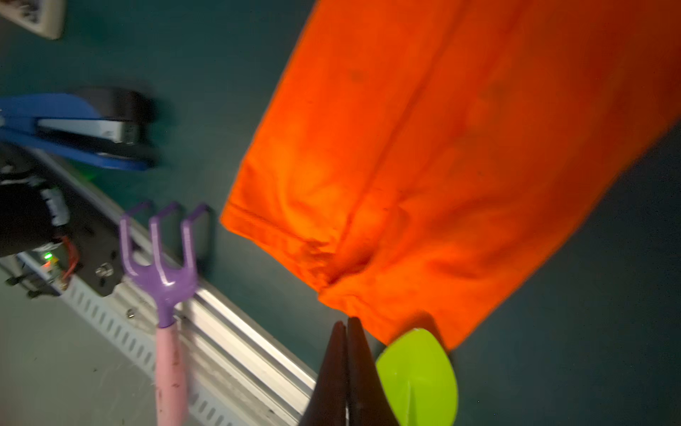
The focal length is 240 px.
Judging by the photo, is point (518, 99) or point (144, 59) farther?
point (144, 59)

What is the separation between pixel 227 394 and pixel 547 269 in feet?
1.02

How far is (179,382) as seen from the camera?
23.2cm

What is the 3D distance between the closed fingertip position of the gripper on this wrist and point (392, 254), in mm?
96

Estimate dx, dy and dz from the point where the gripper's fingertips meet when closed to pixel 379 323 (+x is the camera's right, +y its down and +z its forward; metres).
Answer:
(0.034, 0.043, 0.103)

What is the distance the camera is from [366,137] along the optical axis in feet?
0.59

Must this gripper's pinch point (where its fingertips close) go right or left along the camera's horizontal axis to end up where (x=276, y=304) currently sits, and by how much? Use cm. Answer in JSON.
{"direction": "left", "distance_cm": 5.8}

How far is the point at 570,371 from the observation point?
180 millimetres

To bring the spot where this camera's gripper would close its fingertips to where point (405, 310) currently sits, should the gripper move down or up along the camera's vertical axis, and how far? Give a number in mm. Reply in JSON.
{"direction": "down", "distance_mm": 31}

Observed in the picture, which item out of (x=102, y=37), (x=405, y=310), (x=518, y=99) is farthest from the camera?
(x=102, y=37)

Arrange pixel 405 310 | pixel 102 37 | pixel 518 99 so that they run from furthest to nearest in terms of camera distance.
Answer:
1. pixel 102 37
2. pixel 405 310
3. pixel 518 99

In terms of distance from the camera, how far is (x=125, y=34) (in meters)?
0.21

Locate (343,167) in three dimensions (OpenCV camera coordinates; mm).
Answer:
(3, -25, 186)

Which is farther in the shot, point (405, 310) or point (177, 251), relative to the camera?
point (177, 251)

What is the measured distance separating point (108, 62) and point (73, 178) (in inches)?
4.46

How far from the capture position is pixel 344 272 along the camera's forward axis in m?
0.19

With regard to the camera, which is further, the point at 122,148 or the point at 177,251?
the point at 177,251

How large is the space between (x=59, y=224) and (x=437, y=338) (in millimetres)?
363

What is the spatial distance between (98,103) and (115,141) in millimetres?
29

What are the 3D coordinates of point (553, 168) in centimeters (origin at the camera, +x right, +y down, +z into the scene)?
(14.3, -2.2, 16.0)

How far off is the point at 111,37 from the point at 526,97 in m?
0.34

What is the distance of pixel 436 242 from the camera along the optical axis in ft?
0.59

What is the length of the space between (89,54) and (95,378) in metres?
0.33

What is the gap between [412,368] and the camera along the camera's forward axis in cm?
19.9

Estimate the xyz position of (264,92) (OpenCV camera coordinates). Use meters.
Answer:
(-0.062, -0.083, 0.193)

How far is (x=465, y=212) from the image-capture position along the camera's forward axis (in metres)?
0.17

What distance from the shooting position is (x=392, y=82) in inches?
6.77
